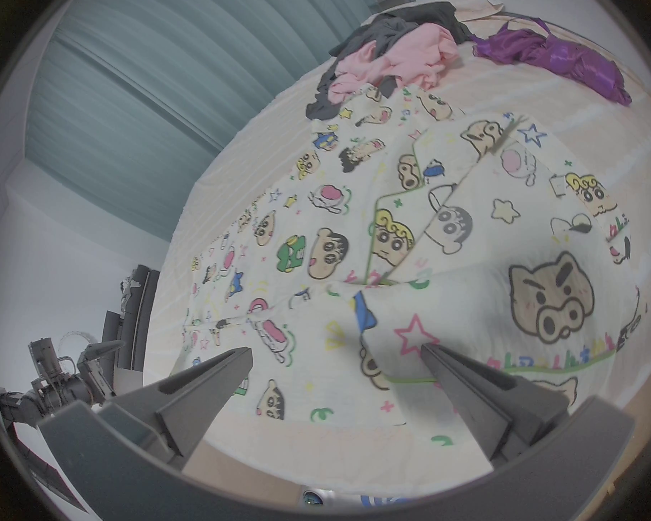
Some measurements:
[request] Camera-to-point at (x=386, y=323) range (millimetres)? Digits only.
[reply] 105
[request] How far is the point at (x=300, y=209) from me, looking through this camera (millimetres)? Digits only.
[reply] 238
[request] Is the point at (x=429, y=141) nearer the camera than the point at (x=268, y=160) is? Return a boolean.
[reply] True
[request] The point at (x=300, y=209) is how far from the point at (x=307, y=201) (millimetres)? Digits only.
[reply] 13
[request] From where the camera stands, is the point at (x=400, y=407) or the point at (x=180, y=327) closer?
[reply] point at (x=400, y=407)
